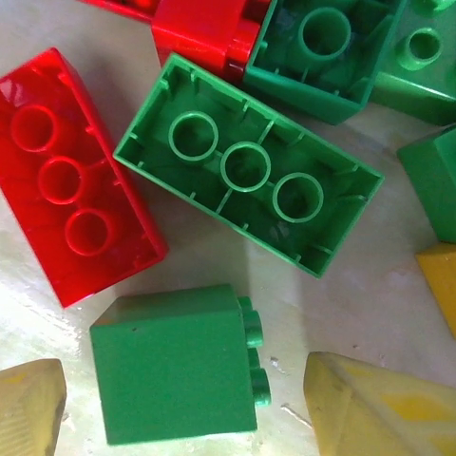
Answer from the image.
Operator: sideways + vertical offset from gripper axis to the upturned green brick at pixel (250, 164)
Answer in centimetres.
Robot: right by 1.8 cm, up by 4.5 cm
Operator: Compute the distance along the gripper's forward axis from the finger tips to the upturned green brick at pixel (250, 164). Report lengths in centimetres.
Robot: ~3.2 cm
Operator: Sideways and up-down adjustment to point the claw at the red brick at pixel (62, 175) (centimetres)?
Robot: left by 3.4 cm, up by 4.2 cm
